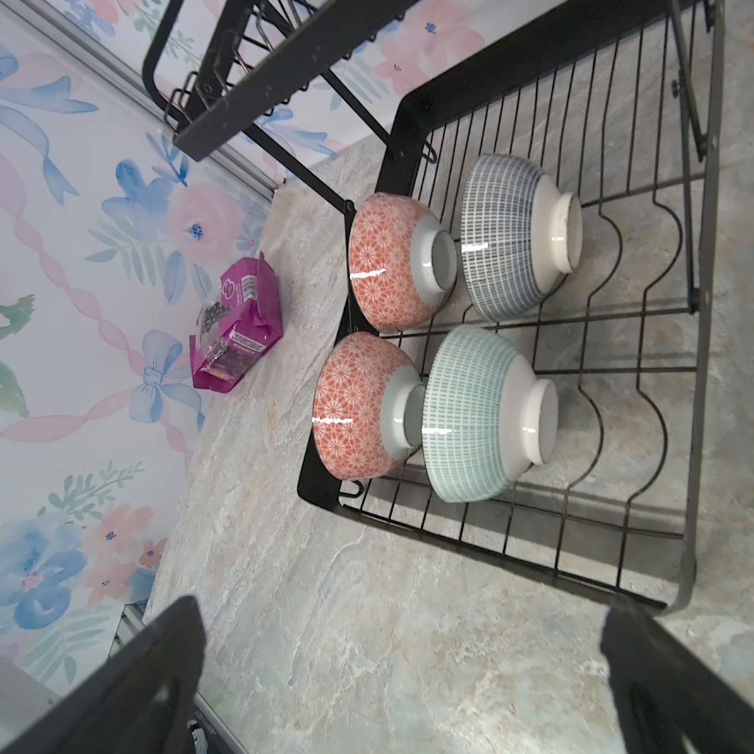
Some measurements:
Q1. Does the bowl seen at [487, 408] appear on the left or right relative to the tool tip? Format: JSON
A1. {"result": "right"}

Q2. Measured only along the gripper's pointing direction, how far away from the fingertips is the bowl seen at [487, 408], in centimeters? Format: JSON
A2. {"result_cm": 15.0}

